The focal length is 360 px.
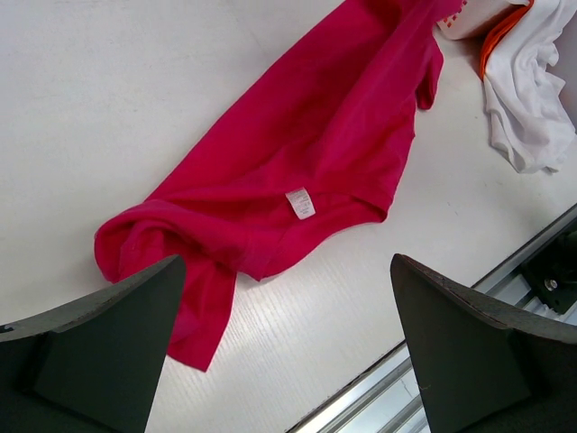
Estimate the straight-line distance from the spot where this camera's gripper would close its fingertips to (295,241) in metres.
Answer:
0.15

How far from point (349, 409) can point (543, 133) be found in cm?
47.7

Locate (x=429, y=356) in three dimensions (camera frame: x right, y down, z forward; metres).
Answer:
(0.044, 0.042, 0.110)

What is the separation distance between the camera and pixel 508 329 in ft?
0.24

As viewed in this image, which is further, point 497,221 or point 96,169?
point 497,221

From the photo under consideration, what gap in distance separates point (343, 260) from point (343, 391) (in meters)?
0.11

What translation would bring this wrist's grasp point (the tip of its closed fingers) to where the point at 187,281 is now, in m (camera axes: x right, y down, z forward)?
(-0.075, 0.028, 0.116)

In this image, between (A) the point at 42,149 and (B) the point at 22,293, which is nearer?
(B) the point at 22,293

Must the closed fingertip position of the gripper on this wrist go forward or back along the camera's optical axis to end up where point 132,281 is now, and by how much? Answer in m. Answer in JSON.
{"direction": "back", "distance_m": 0.040}

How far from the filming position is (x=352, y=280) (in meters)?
0.33

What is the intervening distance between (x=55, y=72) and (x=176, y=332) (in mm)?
258

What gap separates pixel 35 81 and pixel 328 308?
323 mm

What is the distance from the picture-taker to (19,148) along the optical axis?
27.7 cm

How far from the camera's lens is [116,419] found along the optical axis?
3.67 inches

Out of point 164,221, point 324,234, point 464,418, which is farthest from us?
point 324,234

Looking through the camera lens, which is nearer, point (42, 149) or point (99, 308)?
point (99, 308)

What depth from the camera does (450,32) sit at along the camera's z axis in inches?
22.32

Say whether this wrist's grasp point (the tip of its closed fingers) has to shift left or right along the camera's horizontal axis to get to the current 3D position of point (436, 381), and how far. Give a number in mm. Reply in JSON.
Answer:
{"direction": "right", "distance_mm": 45}

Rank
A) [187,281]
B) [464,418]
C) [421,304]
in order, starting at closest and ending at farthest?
[464,418]
[421,304]
[187,281]

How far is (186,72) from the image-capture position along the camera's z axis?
0.36 m

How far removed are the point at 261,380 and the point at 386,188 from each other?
0.22m

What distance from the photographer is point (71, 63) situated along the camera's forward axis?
1.058 ft

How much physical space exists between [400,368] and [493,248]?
20.5 cm

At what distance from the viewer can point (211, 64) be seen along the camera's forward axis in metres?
0.38

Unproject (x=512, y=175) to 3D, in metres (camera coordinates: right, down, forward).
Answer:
(0.312, -0.066, 0.493)

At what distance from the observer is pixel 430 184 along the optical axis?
0.42m

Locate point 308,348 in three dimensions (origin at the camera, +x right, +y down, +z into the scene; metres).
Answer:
(0.015, 0.105, 0.293)
